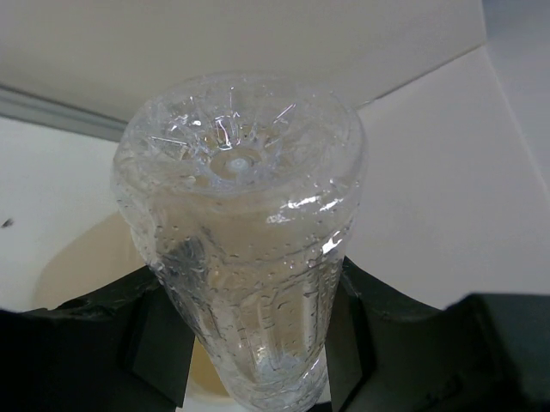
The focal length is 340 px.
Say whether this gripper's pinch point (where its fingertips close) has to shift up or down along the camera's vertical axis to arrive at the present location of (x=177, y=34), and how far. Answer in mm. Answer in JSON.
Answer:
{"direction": "up", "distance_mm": 244}

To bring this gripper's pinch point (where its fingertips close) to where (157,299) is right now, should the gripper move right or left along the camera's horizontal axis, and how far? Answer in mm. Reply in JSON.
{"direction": "left", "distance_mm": 25}

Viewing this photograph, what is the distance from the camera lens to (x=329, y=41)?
1.679 feet

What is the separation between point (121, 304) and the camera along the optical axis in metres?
0.074

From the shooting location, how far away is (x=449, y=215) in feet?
2.049

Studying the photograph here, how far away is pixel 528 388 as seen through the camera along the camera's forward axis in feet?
0.101

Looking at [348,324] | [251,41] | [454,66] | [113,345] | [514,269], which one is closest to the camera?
[113,345]

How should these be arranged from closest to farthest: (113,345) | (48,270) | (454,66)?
(113,345) → (48,270) → (454,66)

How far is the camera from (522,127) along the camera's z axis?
567 mm

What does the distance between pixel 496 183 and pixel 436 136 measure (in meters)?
0.136

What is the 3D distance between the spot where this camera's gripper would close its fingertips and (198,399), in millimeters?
199

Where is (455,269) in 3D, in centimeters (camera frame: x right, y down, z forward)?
(33.0, 11.1, 61.1)

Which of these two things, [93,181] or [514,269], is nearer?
[93,181]

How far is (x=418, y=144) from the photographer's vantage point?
66.5 cm

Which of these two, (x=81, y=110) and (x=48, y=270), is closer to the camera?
(x=48, y=270)

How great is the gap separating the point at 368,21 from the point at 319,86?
0.152 meters

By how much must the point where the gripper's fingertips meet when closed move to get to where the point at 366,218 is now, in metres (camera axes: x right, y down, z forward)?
(0.199, 0.003, 0.564)

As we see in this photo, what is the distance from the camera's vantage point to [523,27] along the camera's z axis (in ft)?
1.883

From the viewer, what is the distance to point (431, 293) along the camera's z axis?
0.631 metres

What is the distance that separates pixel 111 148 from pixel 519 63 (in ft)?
2.326

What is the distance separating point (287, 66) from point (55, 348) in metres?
0.562

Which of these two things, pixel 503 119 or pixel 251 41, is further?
pixel 503 119

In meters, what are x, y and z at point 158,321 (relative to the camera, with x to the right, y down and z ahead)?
(-0.031, 0.030, 0.089)

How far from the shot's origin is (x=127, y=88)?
518mm

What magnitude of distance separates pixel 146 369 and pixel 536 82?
0.716m

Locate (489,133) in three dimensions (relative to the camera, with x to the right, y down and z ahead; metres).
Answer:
(0.382, -0.135, 0.596)

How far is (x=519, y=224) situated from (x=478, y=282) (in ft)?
0.395
